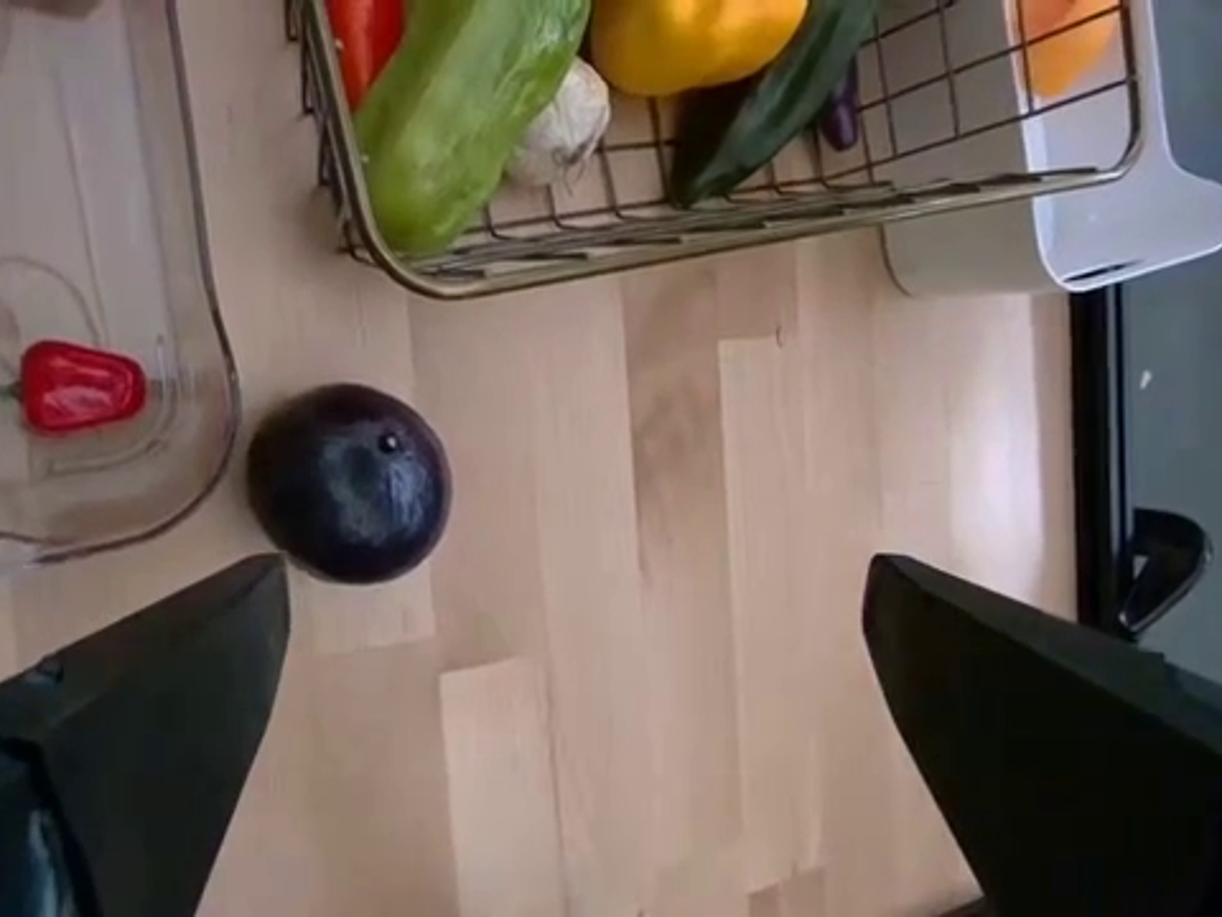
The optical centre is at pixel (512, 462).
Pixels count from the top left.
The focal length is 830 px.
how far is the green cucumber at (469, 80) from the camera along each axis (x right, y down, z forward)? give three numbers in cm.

(-1.1, -11.3, 24.2)

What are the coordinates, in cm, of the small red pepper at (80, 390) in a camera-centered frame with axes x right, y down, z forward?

(-12.9, -2.2, 24.7)

